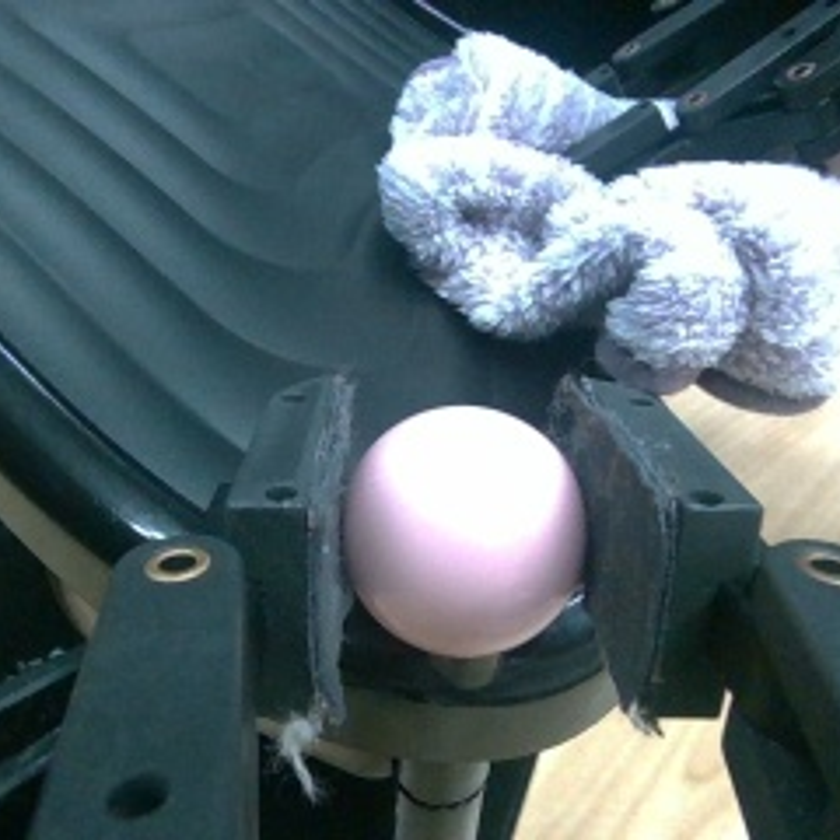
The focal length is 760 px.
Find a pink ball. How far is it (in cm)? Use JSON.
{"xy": [463, 516], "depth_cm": 8.8}
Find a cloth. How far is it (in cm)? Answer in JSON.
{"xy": [712, 250], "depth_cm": 15.8}
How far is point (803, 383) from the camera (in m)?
0.17
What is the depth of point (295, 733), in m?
0.08
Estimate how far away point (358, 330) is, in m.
0.17
